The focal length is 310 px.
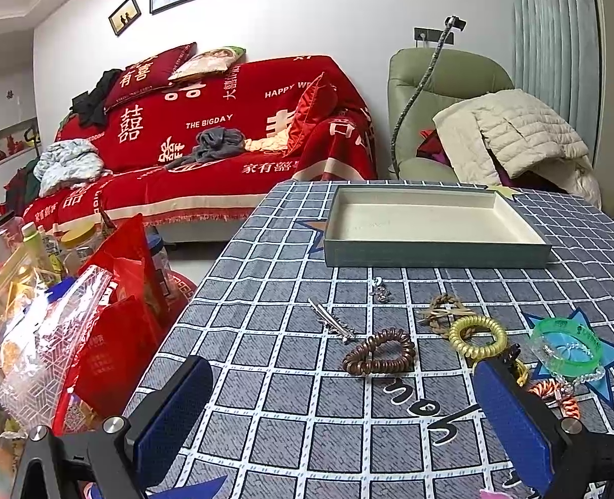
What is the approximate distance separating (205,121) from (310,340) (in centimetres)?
176.3

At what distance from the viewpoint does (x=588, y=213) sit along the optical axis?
18.50 inches

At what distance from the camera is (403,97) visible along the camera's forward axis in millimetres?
1258

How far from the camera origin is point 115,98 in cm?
169.4

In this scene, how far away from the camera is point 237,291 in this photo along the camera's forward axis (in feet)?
1.109

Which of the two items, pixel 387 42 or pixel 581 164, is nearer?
pixel 581 164

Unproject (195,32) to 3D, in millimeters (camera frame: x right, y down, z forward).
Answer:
(-818, -1513, 1708)

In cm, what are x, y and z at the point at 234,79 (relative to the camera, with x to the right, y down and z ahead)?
(-44.8, -100.0, 162.0)

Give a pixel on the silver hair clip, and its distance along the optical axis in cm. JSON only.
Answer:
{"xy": [332, 321], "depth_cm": 27.1}

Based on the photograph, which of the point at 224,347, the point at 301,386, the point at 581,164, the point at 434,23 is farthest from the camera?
the point at 434,23

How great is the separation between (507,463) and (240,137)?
1.669 meters

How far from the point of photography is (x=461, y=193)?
0.491m

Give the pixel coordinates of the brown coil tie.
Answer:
(379, 353)

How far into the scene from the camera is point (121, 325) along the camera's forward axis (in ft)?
1.126

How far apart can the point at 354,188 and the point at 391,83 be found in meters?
1.077

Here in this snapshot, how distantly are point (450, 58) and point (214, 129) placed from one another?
1253 millimetres

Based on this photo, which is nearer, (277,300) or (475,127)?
(277,300)

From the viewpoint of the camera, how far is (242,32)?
1683 mm

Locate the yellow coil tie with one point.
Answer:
(478, 336)

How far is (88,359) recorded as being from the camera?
310mm
